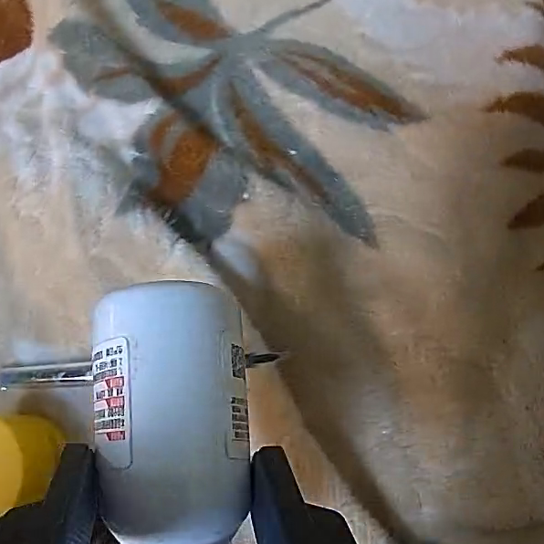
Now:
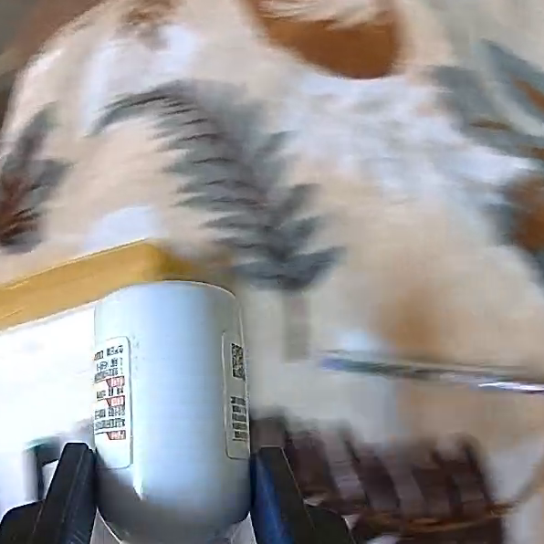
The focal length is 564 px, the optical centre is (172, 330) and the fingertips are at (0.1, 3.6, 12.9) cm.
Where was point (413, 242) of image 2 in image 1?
[49, 231]
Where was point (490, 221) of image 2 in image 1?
[119, 184]
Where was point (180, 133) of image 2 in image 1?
out of view
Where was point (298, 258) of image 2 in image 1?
out of view
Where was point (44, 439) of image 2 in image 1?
out of view
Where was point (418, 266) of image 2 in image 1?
[57, 256]
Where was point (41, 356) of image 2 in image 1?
out of view
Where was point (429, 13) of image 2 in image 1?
out of view
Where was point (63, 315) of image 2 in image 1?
out of view
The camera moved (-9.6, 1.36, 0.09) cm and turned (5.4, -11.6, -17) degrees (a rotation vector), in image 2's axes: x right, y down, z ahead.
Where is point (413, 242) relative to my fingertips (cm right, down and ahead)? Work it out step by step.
Same point in image 1: (49, 231)
Lens distortion: too large to triangulate
Depth by eye ≈ 21.9 cm
Right of the camera ≈ 10.1 cm
Down from the camera ≈ -3.7 cm
Offset = (right, down, depth) - fingertips = (10.1, -3.7, 21.9) - (0.1, 3.6, 12.9) = (10.0, -7.3, 9.0) cm
Between the fingers? no
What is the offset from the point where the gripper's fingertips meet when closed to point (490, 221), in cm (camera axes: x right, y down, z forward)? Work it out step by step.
Same point in image 1: (119, 184)
Lens distortion: too large to triangulate
Depth by eye ≈ 20.1 cm
Right of the camera ≈ 13.0 cm
Down from the camera ≈ -4.5 cm
Offset = (right, down, depth) - fingertips = (13.0, -4.5, 20.1) - (0.1, 3.6, 12.9) = (12.9, -8.1, 7.2) cm
Between the fingers? no
